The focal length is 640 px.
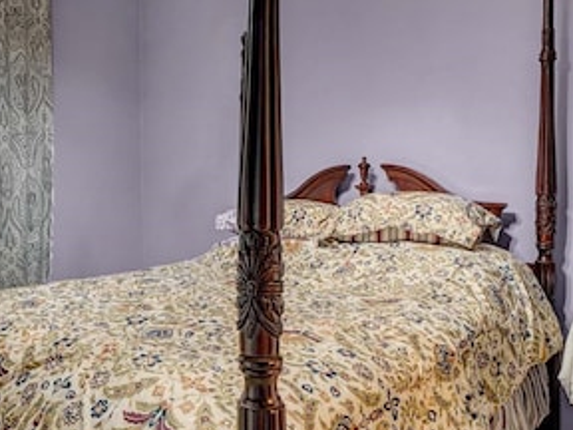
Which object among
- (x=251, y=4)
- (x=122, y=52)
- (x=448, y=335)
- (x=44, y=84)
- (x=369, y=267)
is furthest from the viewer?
(x=122, y=52)

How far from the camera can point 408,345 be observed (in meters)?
1.76

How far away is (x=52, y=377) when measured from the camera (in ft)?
4.64

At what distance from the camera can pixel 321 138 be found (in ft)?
11.5

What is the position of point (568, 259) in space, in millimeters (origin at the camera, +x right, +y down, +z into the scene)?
(1112, 173, 2892)

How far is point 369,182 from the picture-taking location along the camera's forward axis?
3352 millimetres

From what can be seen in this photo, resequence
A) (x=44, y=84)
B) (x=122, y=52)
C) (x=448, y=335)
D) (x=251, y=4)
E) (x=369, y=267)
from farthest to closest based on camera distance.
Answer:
(x=122, y=52) → (x=44, y=84) → (x=369, y=267) → (x=448, y=335) → (x=251, y=4)

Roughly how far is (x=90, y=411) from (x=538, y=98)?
2339 mm

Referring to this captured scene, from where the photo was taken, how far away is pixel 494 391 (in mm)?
2138

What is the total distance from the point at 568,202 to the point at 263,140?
2.20 m

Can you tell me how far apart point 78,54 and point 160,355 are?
286 centimetres

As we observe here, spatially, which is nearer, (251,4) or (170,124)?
(251,4)

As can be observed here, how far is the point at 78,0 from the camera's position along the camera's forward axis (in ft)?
12.4

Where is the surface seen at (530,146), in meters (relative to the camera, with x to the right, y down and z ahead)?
(1.00, -0.30, 2.95)

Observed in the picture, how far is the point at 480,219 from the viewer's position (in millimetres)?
2818

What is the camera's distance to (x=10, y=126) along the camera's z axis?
3.26 meters

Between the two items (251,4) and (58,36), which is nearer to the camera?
(251,4)

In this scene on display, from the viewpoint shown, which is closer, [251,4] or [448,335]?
[251,4]

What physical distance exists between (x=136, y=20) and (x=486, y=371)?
3.22 m

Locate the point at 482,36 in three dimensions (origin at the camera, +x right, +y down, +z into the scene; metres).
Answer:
(0.85, -0.80, 3.04)

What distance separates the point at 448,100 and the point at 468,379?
1.54 meters

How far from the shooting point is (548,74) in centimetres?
276

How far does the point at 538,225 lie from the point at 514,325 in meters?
0.56
